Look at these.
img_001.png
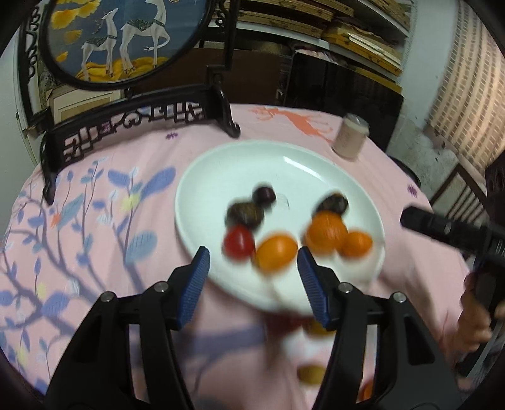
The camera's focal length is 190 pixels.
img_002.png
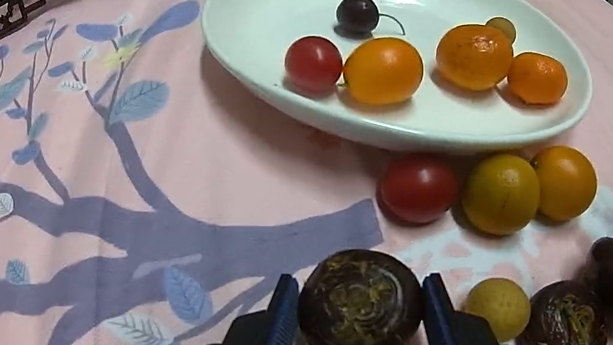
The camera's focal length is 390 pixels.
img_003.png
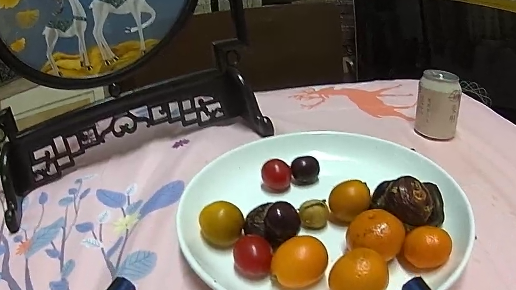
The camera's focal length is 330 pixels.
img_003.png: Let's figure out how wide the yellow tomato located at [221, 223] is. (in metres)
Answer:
0.036 m
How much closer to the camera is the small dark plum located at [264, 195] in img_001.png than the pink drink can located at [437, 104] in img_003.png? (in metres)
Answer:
0.169 m
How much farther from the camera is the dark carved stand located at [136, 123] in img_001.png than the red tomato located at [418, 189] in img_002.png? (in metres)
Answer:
0.135 m
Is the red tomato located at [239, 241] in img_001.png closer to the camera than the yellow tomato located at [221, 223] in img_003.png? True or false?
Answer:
true
